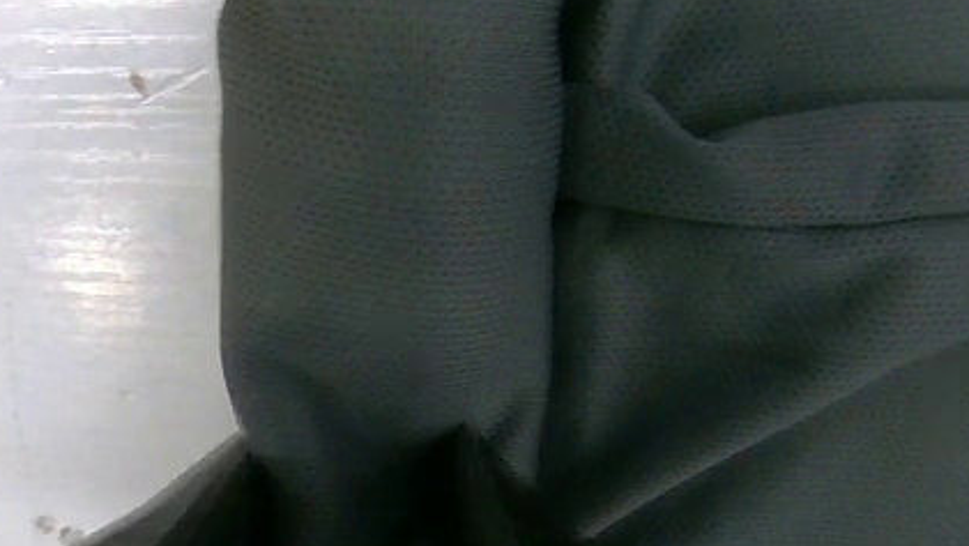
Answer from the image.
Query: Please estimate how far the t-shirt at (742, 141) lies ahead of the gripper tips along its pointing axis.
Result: 21 mm
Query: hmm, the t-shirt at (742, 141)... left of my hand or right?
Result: right
